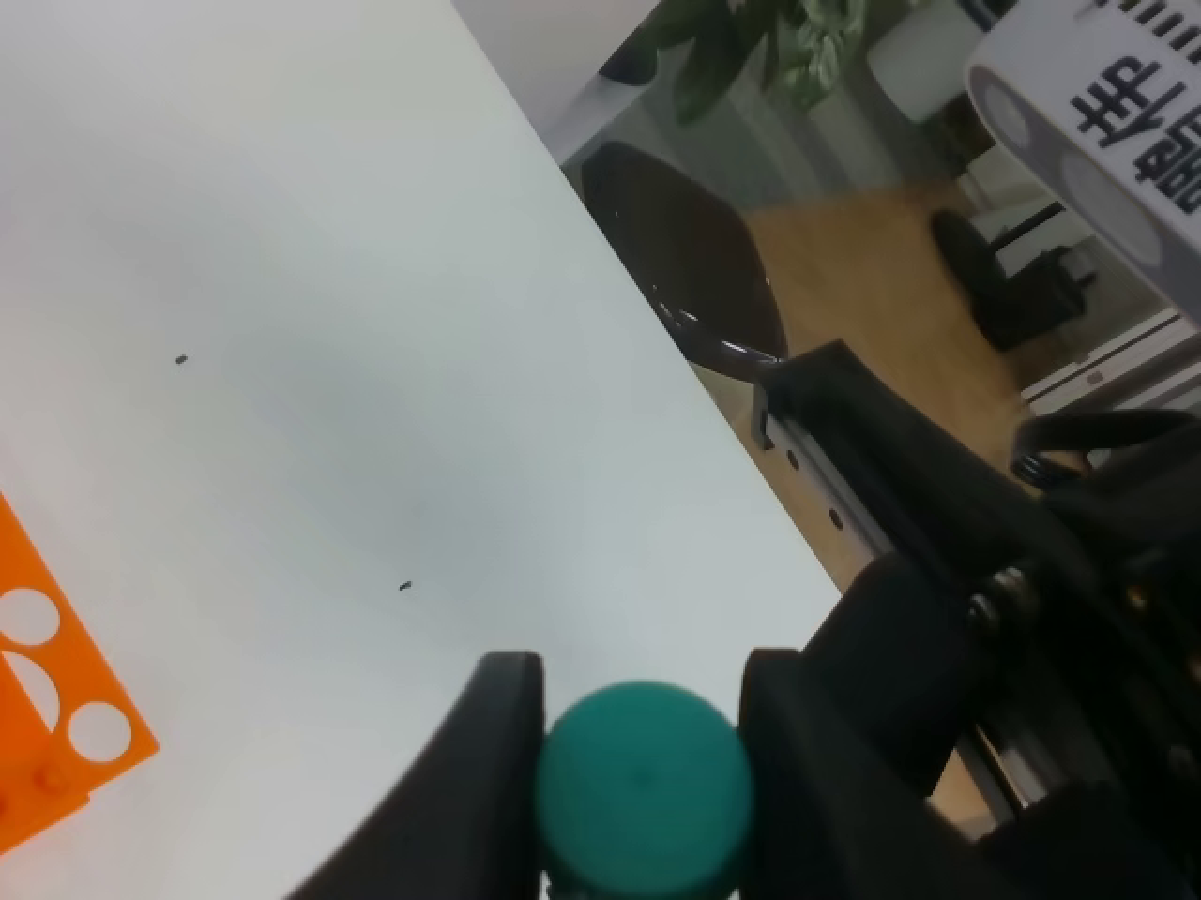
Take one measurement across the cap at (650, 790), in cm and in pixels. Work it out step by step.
Physical span ≈ 2.0 cm
Endpoints: (535, 790), (751, 790)
Span in the image = 751 − 535 = 216 px
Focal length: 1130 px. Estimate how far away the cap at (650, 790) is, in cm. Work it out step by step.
Distance = focal length × physical span ÷ span in the image = 1130 × 2.0 ÷ 216 = 10.5 cm
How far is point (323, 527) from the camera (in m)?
0.349
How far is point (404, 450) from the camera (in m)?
0.388
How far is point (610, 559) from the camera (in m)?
0.440
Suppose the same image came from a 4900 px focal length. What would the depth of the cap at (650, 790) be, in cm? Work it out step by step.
Distance = focal length × physical span ÷ span in the image = 4900 × 2.0 ÷ 216 = 45.4 cm
